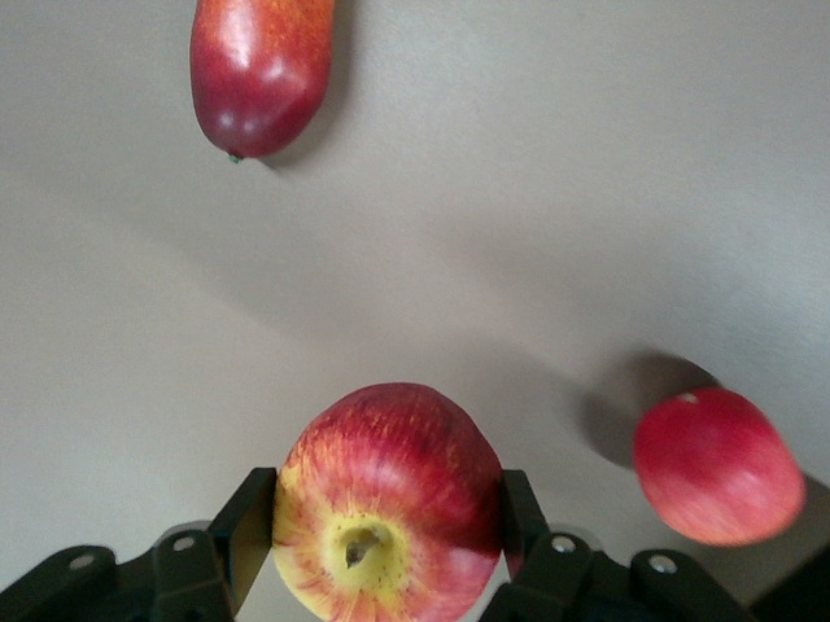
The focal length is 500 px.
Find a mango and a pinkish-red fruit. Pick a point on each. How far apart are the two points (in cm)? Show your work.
Mango: pixel (261, 71), depth ≈ 23.1 cm
Pinkish-red fruit: pixel (716, 464), depth ≈ 23.8 cm
Difference across the image ≈ 28.3 cm
Depth difference = 23.8 - 23.1 = 0.7 cm
Distance = √(difference across the image² + depth difference²) = √(28.3² + 0.7²) = 28.3 cm
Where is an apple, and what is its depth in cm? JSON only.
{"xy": [387, 507], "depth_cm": 13.6}
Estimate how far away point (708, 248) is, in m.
0.27
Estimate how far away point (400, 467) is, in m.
0.14
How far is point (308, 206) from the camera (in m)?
0.30
